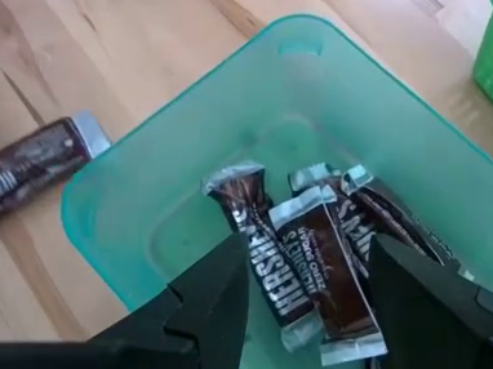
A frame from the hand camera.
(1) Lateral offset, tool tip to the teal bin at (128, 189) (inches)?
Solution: 2.9 to the left
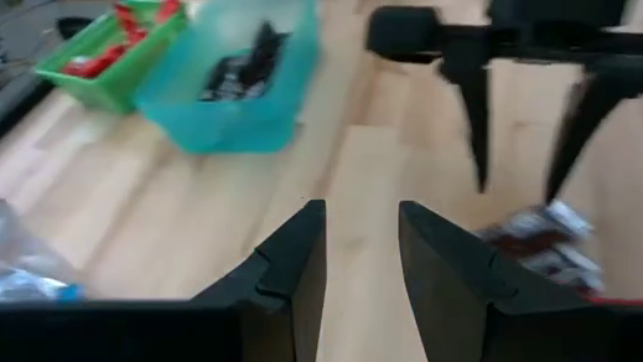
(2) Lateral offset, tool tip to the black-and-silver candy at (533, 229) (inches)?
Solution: 4.6 to the right
